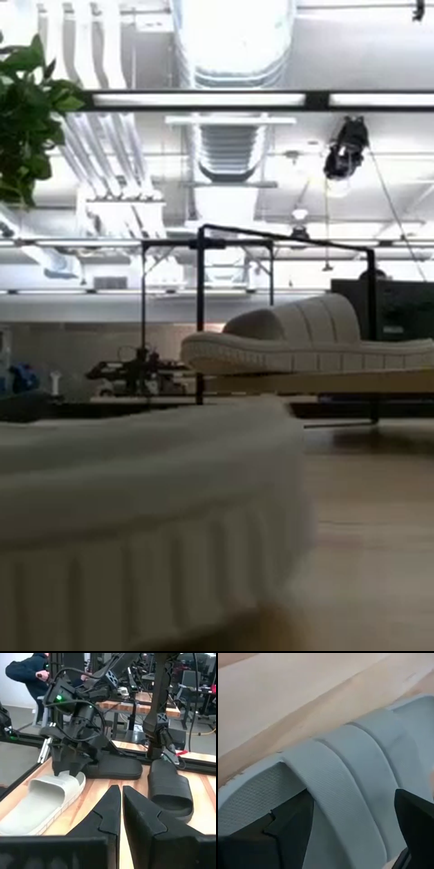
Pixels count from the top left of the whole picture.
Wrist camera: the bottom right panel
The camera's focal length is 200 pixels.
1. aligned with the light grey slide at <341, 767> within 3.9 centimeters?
Yep
